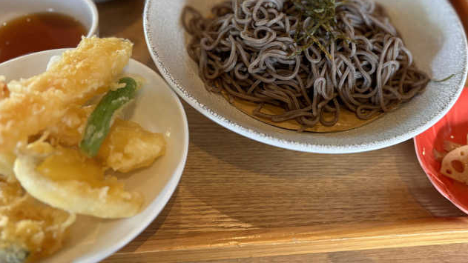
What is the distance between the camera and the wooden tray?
About 34.0 centimetres.
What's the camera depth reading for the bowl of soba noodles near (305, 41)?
About 37.0 centimetres.
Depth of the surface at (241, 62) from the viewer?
About 37.2 centimetres.
